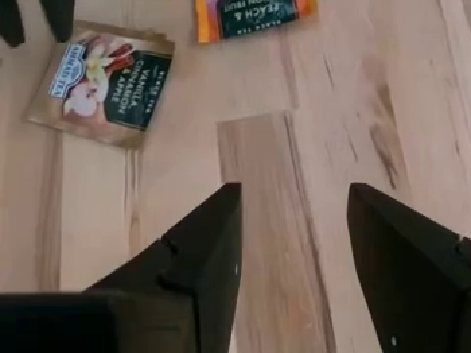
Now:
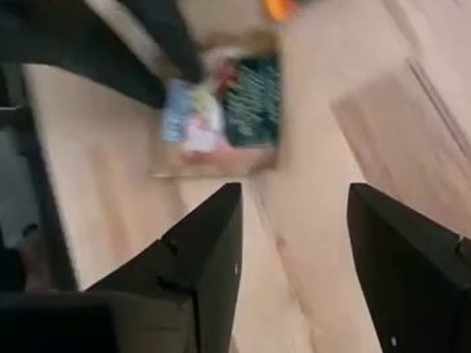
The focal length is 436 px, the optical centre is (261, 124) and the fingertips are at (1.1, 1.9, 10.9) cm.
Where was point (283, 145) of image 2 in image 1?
[151, 132]
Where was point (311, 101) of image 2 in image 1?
[200, 114]
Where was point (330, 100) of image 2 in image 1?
[218, 120]
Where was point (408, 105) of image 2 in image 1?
[273, 146]
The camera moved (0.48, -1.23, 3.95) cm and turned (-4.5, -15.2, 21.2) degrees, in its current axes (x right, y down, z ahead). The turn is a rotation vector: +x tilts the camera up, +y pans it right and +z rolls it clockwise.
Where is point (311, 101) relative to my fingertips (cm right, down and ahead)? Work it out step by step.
Same point in image 1: (200, 114)
Lens distortion: small
Corrected for the turn = (200, 114) rotated by (4.5, 15.2, -21.2) degrees = (308, 82)
Parallax in y = 82 - 101 = -19 px
Pixels from centre = 82 - 124 = -42 px
Depth = (focal length × move down - pixels from centre × move ahead) / parallax = (436 × (-1.23) - (-42) × 3.95) / (-19) = (-536.28 - (-165.9)) / (-19) = -370.38 / (-19) = 19.5 cm
Right of the camera = (x - centre x) × depth / focal length = (311 - 261) × 19.5 / 436 = 2.2 cm
Down from the camera = (y - centre y) × depth / focal length = (101 - 124) × 19.5 / 436 = -1.0 cm
From the fingertips = (right, down, depth) - fingertips = (2.2, -1.0, 19.5) - (1.1, 1.9, 10.9) = (1.1, -2.9, 8.6) cm
Would closing now pinch that exact spot? no
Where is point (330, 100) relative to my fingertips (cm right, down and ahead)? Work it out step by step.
Same point in image 1: (218, 120)
Lens distortion: small
Corrected for the turn = (218, 120) rotated by (4.5, 15.2, -21.2) degrees = (327, 81)
Parallax in y = 81 - 100 = -19 px
Pixels from centre = 81 - 124 = -43 px
Depth = (focal length × move down - pixels from centre × move ahead) / parallax = (436 × (-1.23) - (-43) × 3.95) / (-19) = (-536.28 - (-169.85)) / (-19) = -366.43 / (-19) = 19.3 cm
Right of the camera = (x - centre x) × depth / focal length = (330 - 261) × 19.3 / 436 = 3.1 cm
Down from the camera = (y - centre y) × depth / focal length = (100 - 124) × 19.3 / 436 = -1.1 cm
From the fingertips = (right, down, depth) - fingertips = (3.1, -1.1, 19.3) - (1.1, 1.9, 10.9) = (2.0, -3.0, 8.4) cm
Would closing now pinch that exact spot? no
